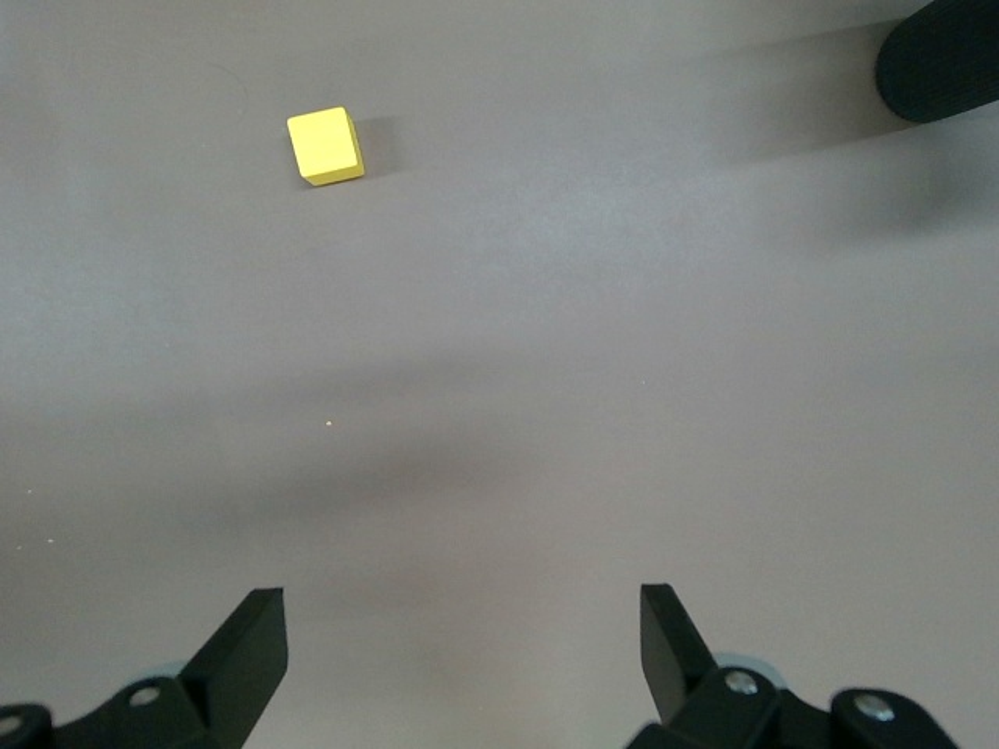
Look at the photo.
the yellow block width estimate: 53 millimeters
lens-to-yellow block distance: 502 millimeters
